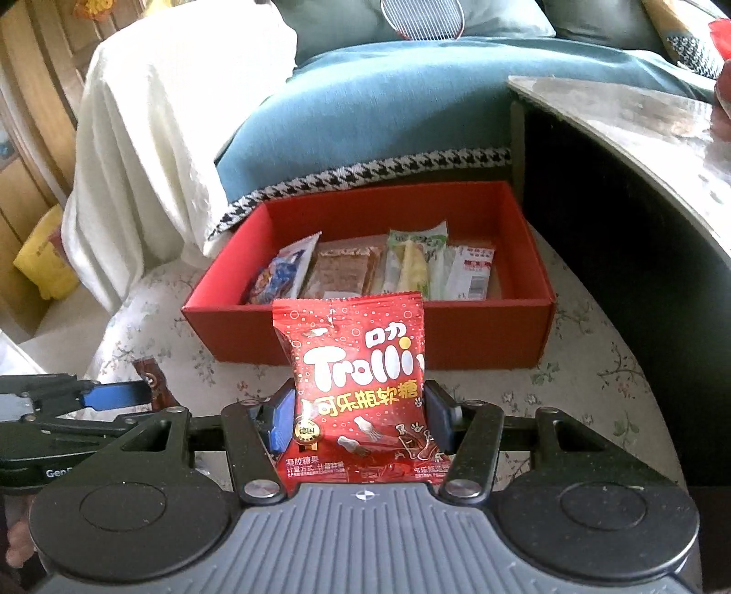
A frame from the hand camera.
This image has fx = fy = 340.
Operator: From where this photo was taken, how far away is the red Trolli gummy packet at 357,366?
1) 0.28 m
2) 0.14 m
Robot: 2) 0.14 m
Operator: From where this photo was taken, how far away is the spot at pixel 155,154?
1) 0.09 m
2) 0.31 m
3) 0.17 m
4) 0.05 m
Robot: 2) 0.31 m
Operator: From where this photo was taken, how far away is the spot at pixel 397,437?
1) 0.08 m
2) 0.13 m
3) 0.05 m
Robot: 2) 0.13 m
